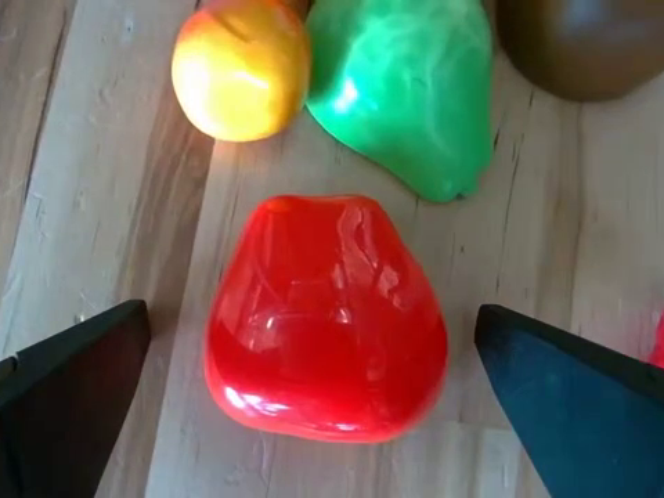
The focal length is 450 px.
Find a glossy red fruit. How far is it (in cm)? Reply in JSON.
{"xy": [327, 316], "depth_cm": 8.8}
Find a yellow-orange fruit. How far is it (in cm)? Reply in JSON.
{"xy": [240, 69], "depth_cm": 9.2}
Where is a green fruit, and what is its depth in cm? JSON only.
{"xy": [412, 90], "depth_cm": 9.8}
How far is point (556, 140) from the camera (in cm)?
11.8
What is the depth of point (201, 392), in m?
0.11
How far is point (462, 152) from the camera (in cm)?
10.4
